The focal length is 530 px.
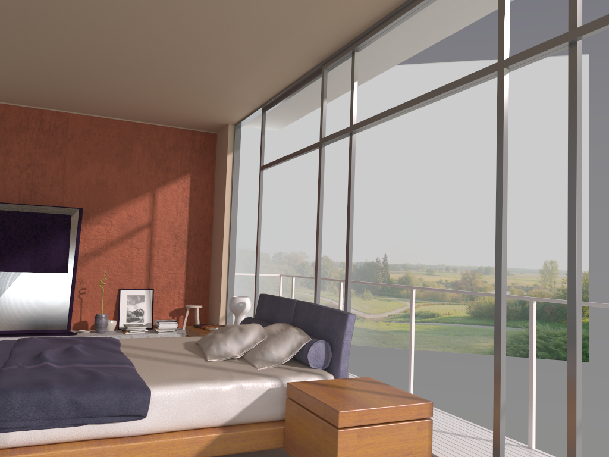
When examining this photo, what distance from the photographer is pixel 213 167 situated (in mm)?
7840

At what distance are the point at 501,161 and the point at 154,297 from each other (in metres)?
5.68

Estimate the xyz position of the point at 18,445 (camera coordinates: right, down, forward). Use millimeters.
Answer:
(-1397, 1060, 2572)

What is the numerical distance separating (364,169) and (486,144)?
17.6 feet

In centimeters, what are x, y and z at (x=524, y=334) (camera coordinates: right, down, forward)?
(911, 437, 2186)

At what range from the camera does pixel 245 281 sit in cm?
2505

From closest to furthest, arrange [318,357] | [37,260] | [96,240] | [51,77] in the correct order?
[318,357]
[51,77]
[37,260]
[96,240]

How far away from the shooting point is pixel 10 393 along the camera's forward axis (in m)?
2.56

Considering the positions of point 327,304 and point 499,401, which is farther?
point 327,304

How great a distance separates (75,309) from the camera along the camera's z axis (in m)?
6.96

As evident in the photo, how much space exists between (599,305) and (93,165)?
246 inches

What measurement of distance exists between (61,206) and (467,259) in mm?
18770

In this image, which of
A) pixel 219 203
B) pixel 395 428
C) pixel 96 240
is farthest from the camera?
pixel 219 203

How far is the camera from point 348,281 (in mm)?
4397

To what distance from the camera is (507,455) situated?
3.39 meters

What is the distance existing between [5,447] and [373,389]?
1890mm

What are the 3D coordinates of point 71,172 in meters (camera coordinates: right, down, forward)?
(-3.09, -0.74, 7.01)

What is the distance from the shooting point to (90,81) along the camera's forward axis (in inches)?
227

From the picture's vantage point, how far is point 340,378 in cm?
322

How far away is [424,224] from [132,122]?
694 inches

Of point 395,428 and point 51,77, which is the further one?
point 51,77

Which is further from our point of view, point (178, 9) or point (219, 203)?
point (219, 203)

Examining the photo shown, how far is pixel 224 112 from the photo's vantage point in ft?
22.4
